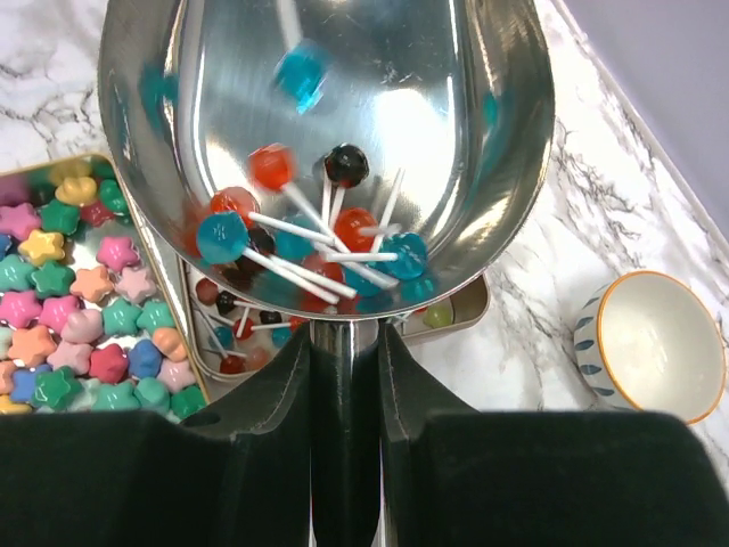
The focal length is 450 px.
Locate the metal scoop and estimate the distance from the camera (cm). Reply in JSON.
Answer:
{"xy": [330, 125], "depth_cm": 14.8}

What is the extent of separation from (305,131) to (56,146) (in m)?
0.252

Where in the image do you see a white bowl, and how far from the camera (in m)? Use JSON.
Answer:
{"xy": [655, 348], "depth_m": 0.354}

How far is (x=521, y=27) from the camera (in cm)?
14.4

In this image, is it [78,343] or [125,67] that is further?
[78,343]

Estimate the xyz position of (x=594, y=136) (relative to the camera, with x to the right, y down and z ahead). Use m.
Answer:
(0.223, -0.137, 0.436)

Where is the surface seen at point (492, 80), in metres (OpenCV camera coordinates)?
(0.042, -0.066, 0.151)

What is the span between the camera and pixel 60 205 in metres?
0.275

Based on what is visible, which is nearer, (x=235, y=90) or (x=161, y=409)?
(x=235, y=90)

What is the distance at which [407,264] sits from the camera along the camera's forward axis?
131mm

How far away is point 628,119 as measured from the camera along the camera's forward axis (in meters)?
0.457

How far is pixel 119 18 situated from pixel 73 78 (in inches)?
10.32

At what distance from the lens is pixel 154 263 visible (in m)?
0.263

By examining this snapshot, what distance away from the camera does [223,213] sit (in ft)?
0.403

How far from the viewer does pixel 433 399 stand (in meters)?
0.085

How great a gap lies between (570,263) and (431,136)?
280 millimetres

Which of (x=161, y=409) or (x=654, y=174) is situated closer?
(x=161, y=409)

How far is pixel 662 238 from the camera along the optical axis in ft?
1.382
